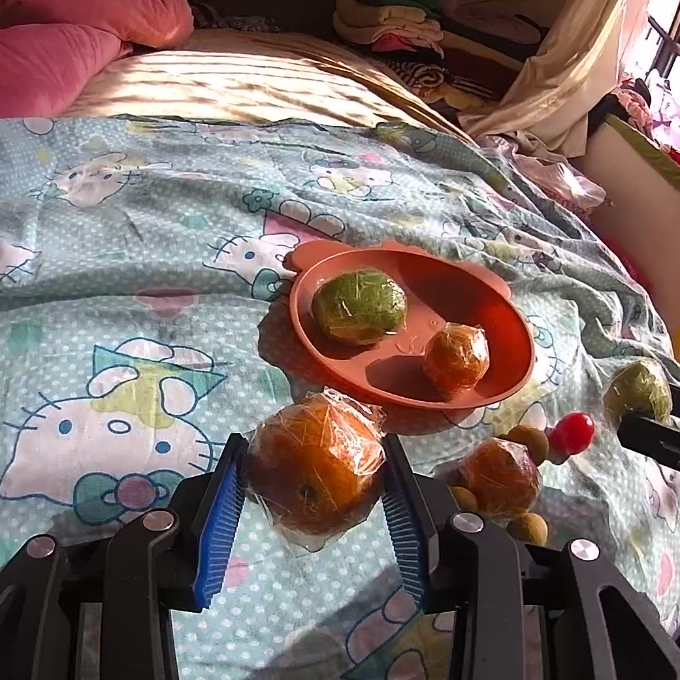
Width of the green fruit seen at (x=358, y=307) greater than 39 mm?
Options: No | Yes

Yes

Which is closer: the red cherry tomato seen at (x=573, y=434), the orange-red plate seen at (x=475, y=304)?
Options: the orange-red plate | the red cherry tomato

the red cherry tomato

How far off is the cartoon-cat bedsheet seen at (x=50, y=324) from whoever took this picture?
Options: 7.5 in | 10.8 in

7.5 in

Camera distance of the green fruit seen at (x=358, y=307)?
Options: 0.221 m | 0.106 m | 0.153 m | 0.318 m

0.221 m

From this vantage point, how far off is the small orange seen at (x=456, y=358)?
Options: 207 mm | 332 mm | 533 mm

207 mm

